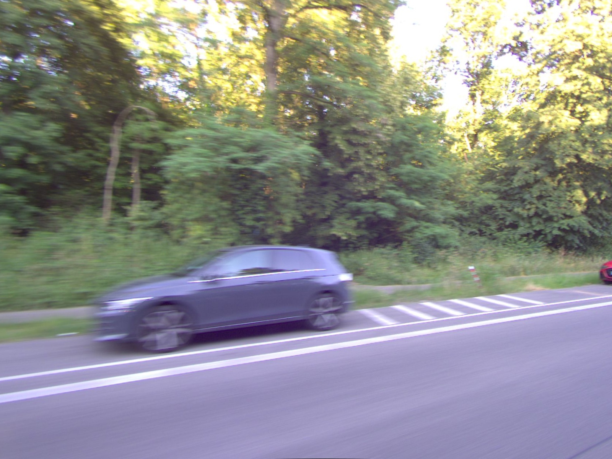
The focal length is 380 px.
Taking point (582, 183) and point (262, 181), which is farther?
point (582, 183)

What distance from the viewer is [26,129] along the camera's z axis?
12.9 m

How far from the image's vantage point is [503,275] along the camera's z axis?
1212cm

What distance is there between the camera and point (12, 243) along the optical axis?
11820 millimetres

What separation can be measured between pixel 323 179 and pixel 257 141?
7562 mm

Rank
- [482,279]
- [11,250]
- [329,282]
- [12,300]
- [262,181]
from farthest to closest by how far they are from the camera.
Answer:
[262,181]
[482,279]
[11,250]
[12,300]
[329,282]

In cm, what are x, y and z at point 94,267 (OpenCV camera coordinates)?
(-565, 100, 1038)

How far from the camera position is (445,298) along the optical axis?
950 cm

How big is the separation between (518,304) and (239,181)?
10.2 meters

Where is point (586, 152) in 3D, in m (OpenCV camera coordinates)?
(15.57, -4.13, 20.17)

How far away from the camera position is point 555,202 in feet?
71.1

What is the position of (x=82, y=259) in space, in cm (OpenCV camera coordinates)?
(-611, 80, 1063)

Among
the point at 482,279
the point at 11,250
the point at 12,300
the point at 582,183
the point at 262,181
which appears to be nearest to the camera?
the point at 12,300

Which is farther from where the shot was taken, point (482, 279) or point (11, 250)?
point (482, 279)

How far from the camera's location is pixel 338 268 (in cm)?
689

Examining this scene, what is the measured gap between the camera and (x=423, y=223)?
17.8 metres

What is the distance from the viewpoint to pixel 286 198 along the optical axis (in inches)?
584

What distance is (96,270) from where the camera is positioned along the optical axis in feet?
34.2

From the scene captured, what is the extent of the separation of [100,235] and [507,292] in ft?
40.4

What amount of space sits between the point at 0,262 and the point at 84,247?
1855mm

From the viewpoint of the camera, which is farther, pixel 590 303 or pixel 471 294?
pixel 471 294

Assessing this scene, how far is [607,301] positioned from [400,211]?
14.1 metres

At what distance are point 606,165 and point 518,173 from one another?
588cm
